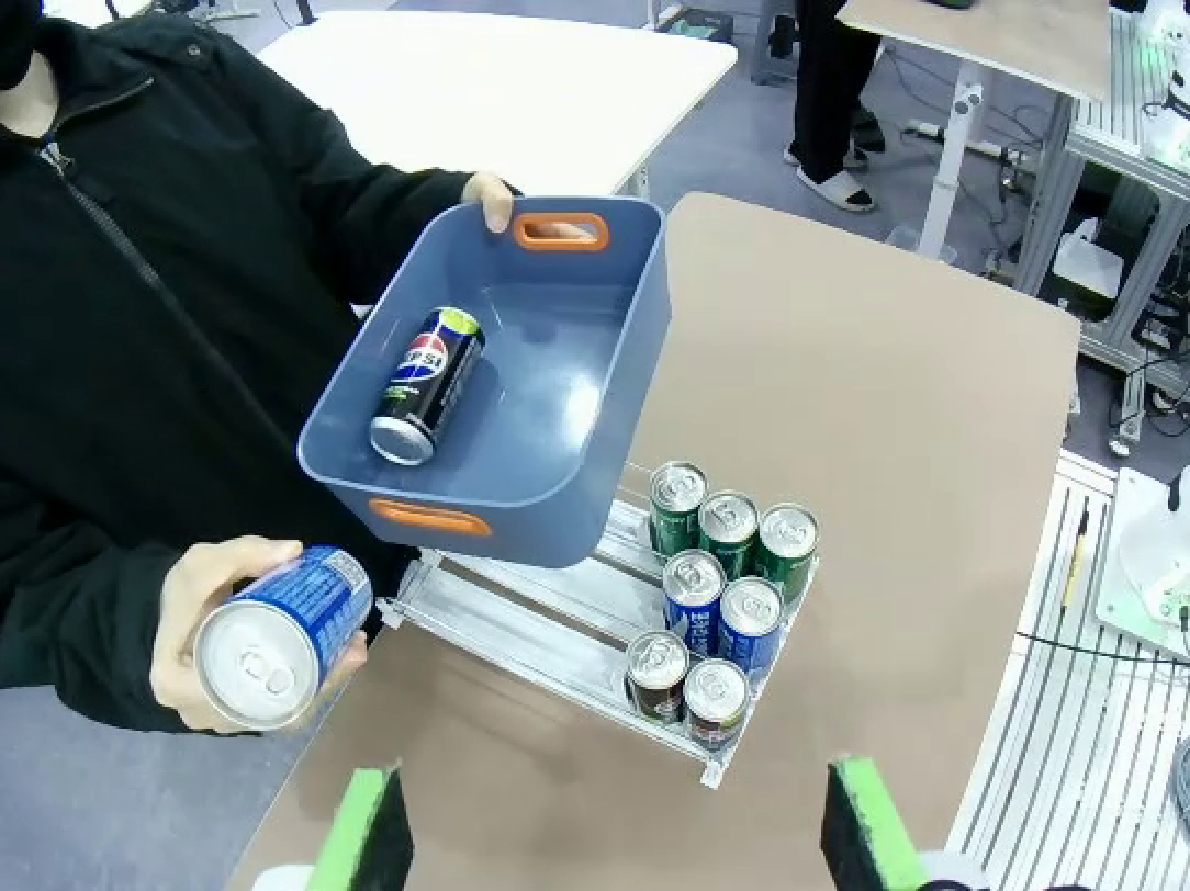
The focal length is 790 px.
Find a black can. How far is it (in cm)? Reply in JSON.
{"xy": [427, 382], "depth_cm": 56.5}
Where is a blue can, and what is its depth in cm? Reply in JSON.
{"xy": [749, 637], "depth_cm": 61.9}
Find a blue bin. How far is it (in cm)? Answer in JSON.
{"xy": [519, 477], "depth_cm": 58.1}
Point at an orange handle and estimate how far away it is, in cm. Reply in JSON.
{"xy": [534, 240], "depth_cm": 62.1}
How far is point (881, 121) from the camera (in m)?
2.623
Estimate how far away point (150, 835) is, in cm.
154.6
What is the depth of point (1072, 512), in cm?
94.3
